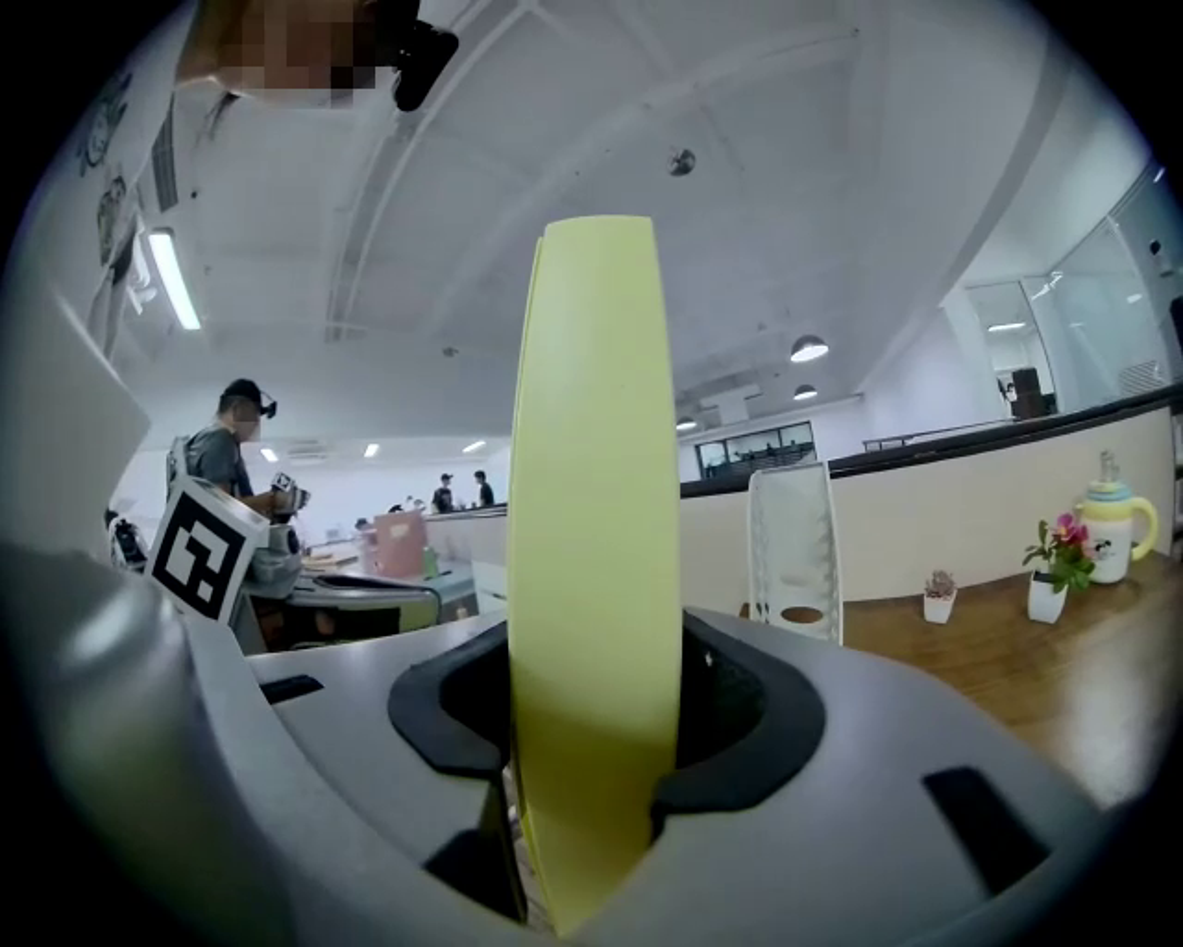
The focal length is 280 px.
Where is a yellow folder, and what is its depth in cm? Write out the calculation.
Pixel: (594, 553)
Edges: (509, 572), (679, 572)
Apparent span = 679 - 509 = 170 px
Real span ≈ 4.7 cm
Depth = focal length * real span / apparent span = 280 * 4.7 / 170 = 7.7 cm
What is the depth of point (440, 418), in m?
3.655
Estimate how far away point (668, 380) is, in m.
0.080
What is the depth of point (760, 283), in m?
3.073
